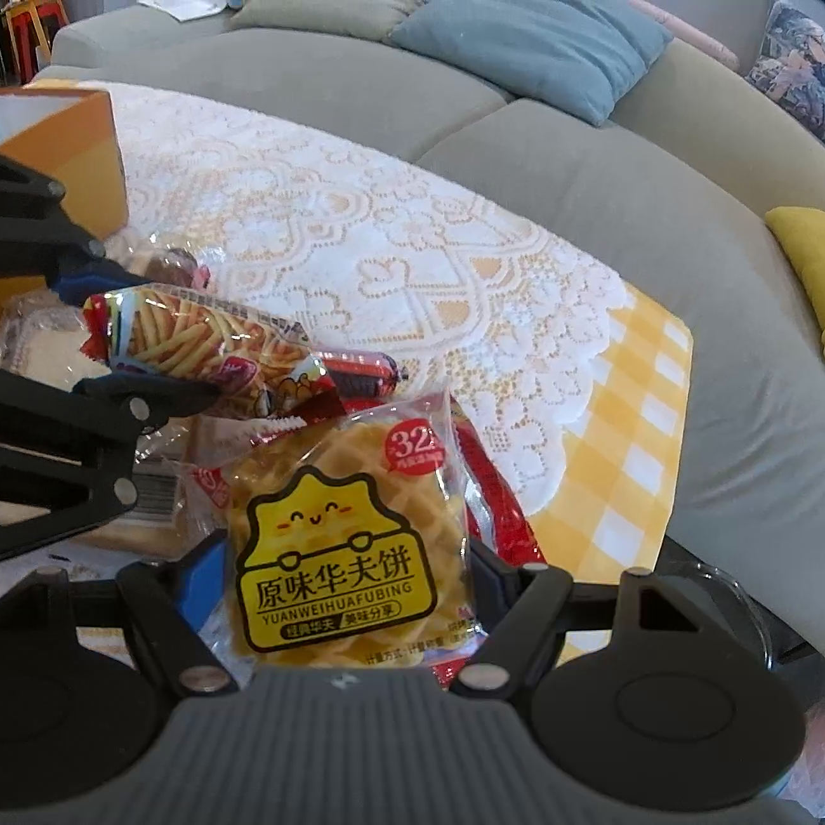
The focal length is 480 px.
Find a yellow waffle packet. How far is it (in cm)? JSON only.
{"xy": [344, 514], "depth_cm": 12.5}
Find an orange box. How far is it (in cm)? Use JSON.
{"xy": [61, 132], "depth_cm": 21.5}
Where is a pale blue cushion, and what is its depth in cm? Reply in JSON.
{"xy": [576, 56], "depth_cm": 54.6}
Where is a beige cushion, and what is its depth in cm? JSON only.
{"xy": [693, 107], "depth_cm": 59.2}
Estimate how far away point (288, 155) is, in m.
0.399
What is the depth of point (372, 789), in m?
0.038
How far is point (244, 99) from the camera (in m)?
0.506
